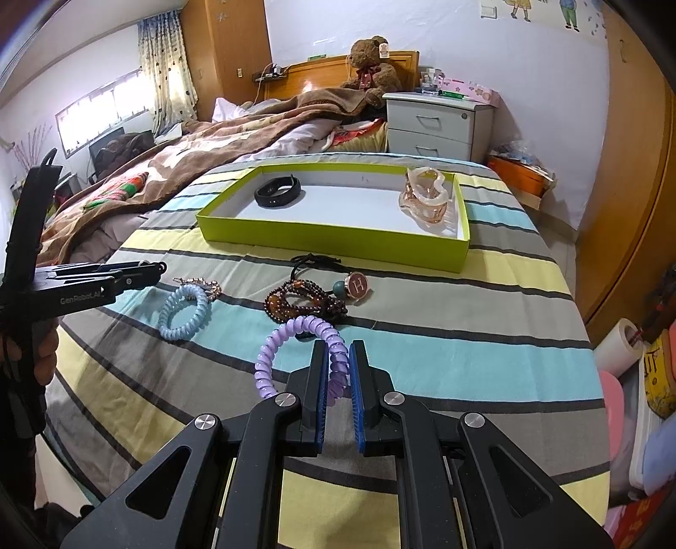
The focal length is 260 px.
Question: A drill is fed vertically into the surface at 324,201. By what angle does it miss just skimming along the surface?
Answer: Approximately 89 degrees.

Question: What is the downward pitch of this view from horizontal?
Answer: Approximately 43 degrees.

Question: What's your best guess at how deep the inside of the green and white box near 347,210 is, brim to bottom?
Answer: Approximately 0.03 metres.

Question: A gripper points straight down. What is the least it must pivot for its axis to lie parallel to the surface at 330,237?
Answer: Approximately 2 degrees.

